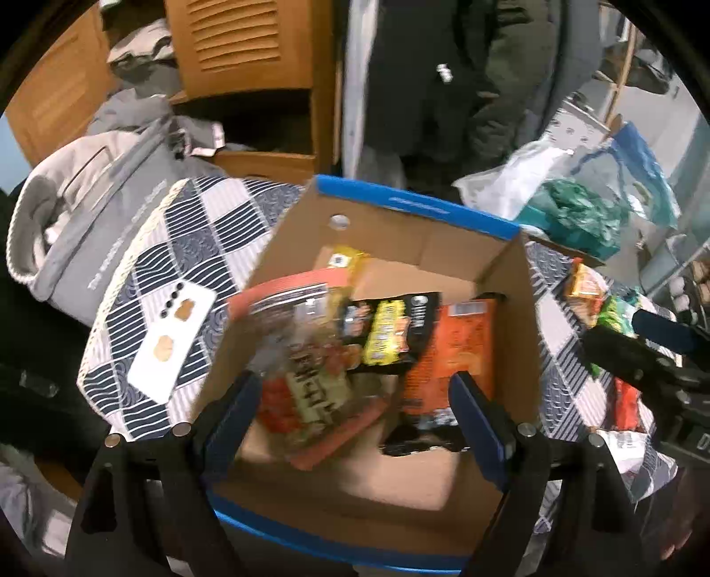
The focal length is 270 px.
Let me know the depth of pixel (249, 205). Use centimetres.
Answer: Approx. 36.9 centimetres
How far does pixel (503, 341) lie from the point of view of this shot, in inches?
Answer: Approx. 8.8 inches
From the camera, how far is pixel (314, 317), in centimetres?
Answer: Approx. 23.8 centimetres
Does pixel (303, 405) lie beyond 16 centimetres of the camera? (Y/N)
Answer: Y
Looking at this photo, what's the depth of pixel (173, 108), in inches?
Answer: Approx. 21.7 inches
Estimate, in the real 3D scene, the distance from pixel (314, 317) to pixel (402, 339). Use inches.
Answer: Approx. 3.1 inches
